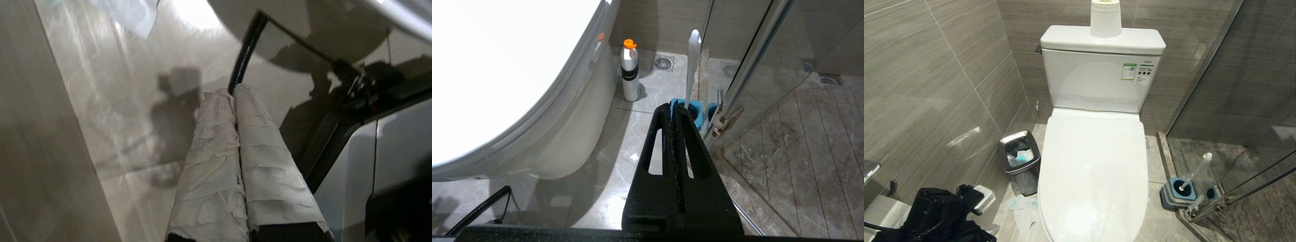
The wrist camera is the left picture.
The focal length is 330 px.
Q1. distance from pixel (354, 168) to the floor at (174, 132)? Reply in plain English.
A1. From pixel (354, 168) to the floor at (174, 132) it is 14.0 in.

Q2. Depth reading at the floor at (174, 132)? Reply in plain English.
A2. From the look of it, the floor at (174, 132) is 26.4 in from the camera.

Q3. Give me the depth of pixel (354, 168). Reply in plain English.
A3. The depth of pixel (354, 168) is 16.9 in.

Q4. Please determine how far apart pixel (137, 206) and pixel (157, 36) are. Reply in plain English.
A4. A string stretched from pixel (137, 206) to pixel (157, 36) would measure 14.2 in.

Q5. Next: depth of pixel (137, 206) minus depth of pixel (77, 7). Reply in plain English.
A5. Relative to the camera, pixel (137, 206) is deeper than pixel (77, 7) by 3.7 in.

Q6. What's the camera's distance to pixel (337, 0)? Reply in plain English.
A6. Relative to the camera, pixel (337, 0) sits at a depth of 24.0 in.

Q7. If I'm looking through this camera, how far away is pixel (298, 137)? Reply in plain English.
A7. The camera is separated from pixel (298, 137) by 26.4 in.

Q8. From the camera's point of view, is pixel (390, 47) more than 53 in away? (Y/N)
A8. N

